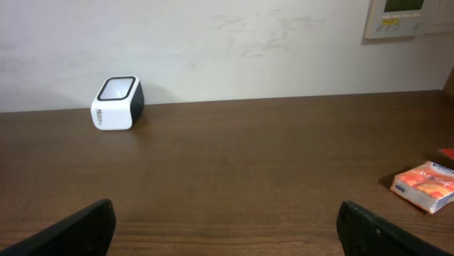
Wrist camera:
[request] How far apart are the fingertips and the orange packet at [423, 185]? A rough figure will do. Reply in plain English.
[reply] The straight-line distance between the gripper tips and the orange packet at [423, 185] is 33 cm.
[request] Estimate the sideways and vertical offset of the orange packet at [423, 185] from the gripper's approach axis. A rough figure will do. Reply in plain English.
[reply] To line the gripper up with the orange packet at [423, 185] in its own frame, it should move 25 cm right and 12 cm down.
